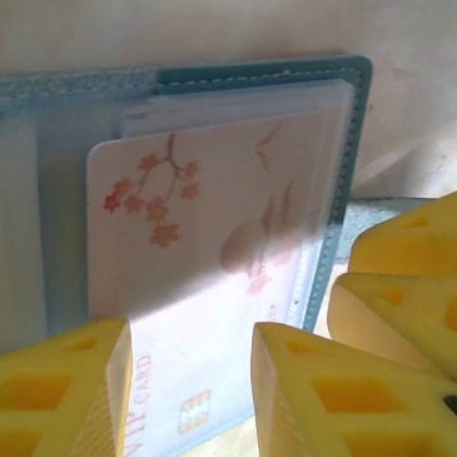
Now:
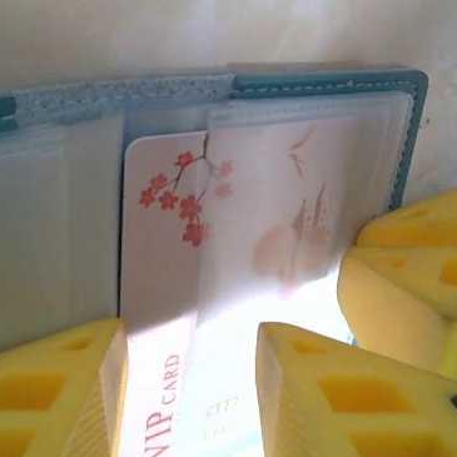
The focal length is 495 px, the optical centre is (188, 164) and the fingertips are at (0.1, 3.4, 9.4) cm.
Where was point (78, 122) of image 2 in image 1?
out of view
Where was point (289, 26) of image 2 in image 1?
[212, 14]
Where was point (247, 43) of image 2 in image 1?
[165, 33]
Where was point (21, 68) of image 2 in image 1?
out of view
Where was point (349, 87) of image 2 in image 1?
[287, 76]
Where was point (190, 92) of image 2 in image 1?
[108, 87]
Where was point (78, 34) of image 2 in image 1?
out of view
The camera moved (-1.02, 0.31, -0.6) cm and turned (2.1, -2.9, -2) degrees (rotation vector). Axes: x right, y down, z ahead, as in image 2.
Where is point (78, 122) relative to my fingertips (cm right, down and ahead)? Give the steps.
In image 1: out of view, so can't triangulate
Estimated depth ≈ 7.7 cm
Right of the camera = (x - centre x) * depth / focal length = (78 - 188) * 7.7 / 495 = -1.7 cm
Down from the camera = (y - centre y) * depth / focal length = (122 - 164) * 7.7 / 495 = -0.7 cm
From the fingertips = (right, down, depth) - fingertips = (-1.7, -0.7, 7.7) - (0.1, 3.4, 9.4) = (-1.8, -4.1, -1.7) cm
Is that point where the fingertips would close? no
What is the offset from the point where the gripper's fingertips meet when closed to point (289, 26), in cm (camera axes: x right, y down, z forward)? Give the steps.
In image 1: (212, 14)
Lens distortion: small
Without the rotation = (212, 14) rotated by (-2.1, 2.9, 2) degrees = (242, 34)
Disparity in x = 242 - 289 = -47 px
Pixels from centre = 242 - 188 = 54 px
Depth = (focal length * move right - pixels from centre * move ahead) / disparity = (495 * (-1.02) - 54 * (-0.6)) / (-47) = (-504.9 - (-32.4)) / (-47) = -472.5 / (-47) = 10.1 cm
Right of the camera = (x - centre x) * depth / focal length = (289 - 188) * 10.1 / 495 = 2.1 cm
Down from the camera = (y - centre y) * depth / focal length = (26 - 164) * 10.1 / 495 = -2.8 cm
From the fingertips = (right, down, depth) - fingertips = (2.1, -2.8, 10.1) - (0.1, 3.4, 9.4) = (2.0, -6.2, 0.7) cm
Is that point where the fingertips would close? no
